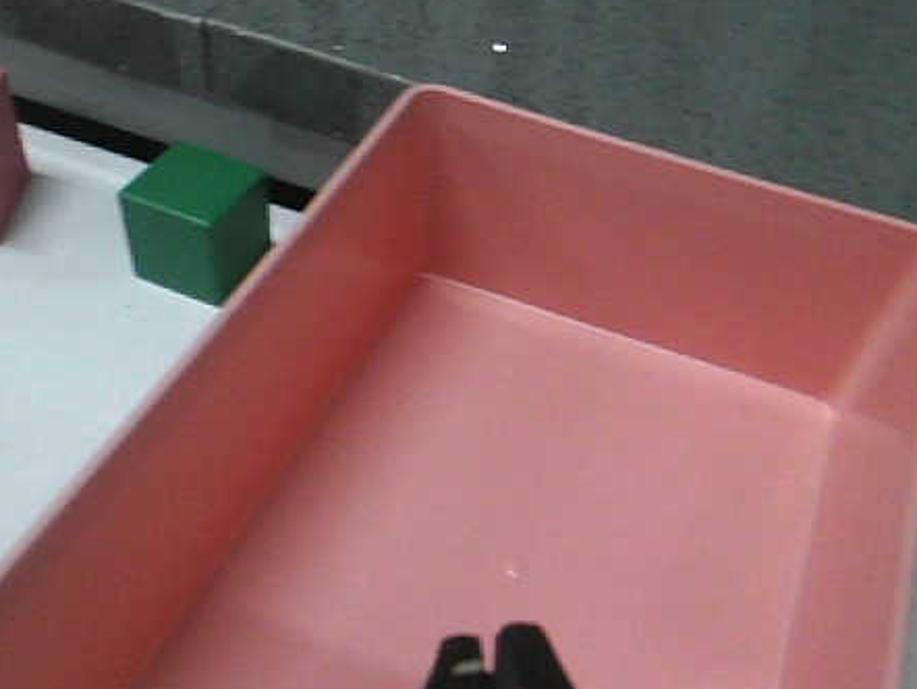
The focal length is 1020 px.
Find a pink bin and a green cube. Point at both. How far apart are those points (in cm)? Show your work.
Pink bin: at (571, 380), depth ≈ 47.6 cm
Green cube: at (198, 206), depth ≈ 46.5 cm
Offset across the image ≈ 18.8 cm
Depth offset = 47.6 - 46.5 = 1.1 cm
Total distance = √(offset across the image² + depth offset²) = √(18.8² + 1.1²) = 18.8 cm
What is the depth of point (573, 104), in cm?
46.7
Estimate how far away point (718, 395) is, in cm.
47.9
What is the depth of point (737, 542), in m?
0.425
